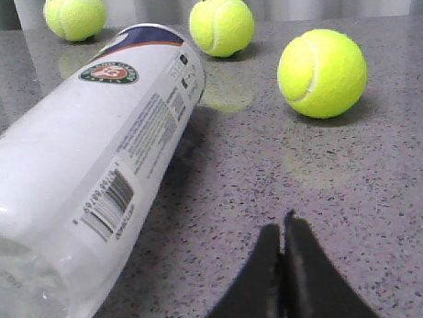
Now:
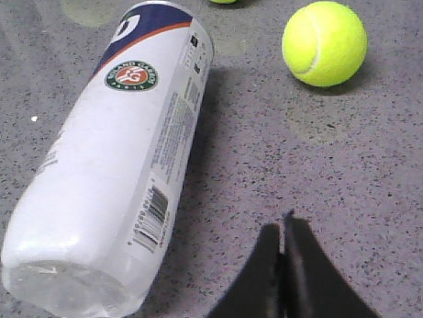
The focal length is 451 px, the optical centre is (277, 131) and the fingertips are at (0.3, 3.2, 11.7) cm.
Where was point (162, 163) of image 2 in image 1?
[132, 152]
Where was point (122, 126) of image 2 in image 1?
[89, 109]
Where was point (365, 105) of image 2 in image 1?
[368, 134]
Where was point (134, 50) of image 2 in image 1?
[116, 55]
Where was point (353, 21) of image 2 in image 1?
[352, 46]
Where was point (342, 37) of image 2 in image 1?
[341, 59]
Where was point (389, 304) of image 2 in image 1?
out of view
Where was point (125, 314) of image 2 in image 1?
out of view
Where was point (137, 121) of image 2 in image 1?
[107, 107]
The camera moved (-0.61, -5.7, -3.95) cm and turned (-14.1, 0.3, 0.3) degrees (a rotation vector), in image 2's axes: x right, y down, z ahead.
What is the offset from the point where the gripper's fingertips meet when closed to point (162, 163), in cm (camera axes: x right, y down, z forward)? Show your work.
In image 1: (132, 152)
Lens distortion: small
With the camera's turn undone = (132, 152) rotated by (14.1, -0.3, -0.3) degrees = (126, 41)
Parallax in y = 41 - 163 = -122 px
Pixels from centre = 41 - 131 = -90 px
Depth = (focal length * move down - pixels from centre * move ahead) / parallax = (451 * (-5.7) - (-90) * (-3.95)) / (-122) = (-2570.7 - 355.5) / (-122) = -2926.2 / (-122) = 24.0 cm
Right of the camera = (x - centre x) * depth / focal length = (162 - 277) * 24.0 / 451 = -6.1 cm
Down from the camera = (y - centre y) * depth / focal length = (163 - 131) * 24.0 / 451 = 1.7 cm
Offset = (right, down, depth) - fingertips = (-6.1, 1.7, 24.0) - (0.3, 3.2, 11.7) = (-6.4, -1.5, 12.3) cm
Is that point where the fingertips would close? no
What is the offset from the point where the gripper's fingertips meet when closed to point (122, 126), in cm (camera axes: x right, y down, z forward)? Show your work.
In image 1: (89, 109)
Lens distortion: small
With the camera's turn undone = (89, 109) rotated by (14.1, -0.3, -0.3) degrees = (78, -5)
Parallax in y = -5 - 126 = -131 px
Pixels from centre = -5 - 131 = -136 px
Depth = (focal length * move down - pixels from centre * move ahead) / parallax = (451 * (-5.7) - (-136) * (-3.95)) / (-131) = (-2570.7 - 537.2) / (-131) = -3107.9 / (-131) = 23.7 cm
Right of the camera = (x - centre x) * depth / focal length = (122 - 277) * 23.7 / 451 = -8.1 cm
Down from the camera = (y - centre y) * depth / focal length = (126 - 131) * 23.7 / 451 = -0.3 cm
Offset = (right, down, depth) - fingertips = (-8.1, -0.3, 23.7) - (0.3, 3.2, 11.7) = (-8.4, -3.5, 12.0) cm
Is that point where the fingertips would close? no
